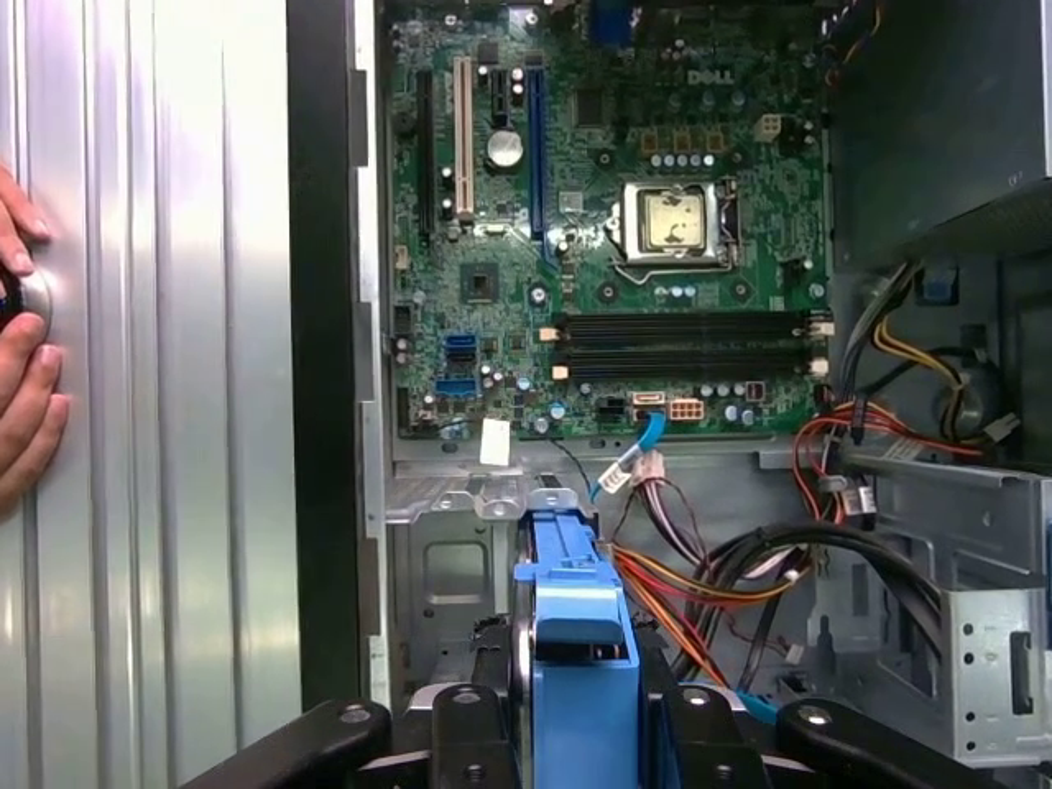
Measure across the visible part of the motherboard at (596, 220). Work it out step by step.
Real span ≈ 24.4 cm
Opposite edges: (395, 223), (824, 217)
Span in pixels = √((824 − 395)² + (223 − 217)²) = 429 px
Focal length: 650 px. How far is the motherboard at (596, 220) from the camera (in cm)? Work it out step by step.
Depth = focal length × real span / span in pixels = 650 × 24.4 / 429 = 37.0 cm
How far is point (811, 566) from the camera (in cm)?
32.7
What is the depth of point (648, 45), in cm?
36.7
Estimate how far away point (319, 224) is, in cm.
20.5
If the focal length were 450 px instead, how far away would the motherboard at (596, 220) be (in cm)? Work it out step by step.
Depth = focal length × real span / span in pixels = 450 × 24.4 / 429 = 25.6 cm
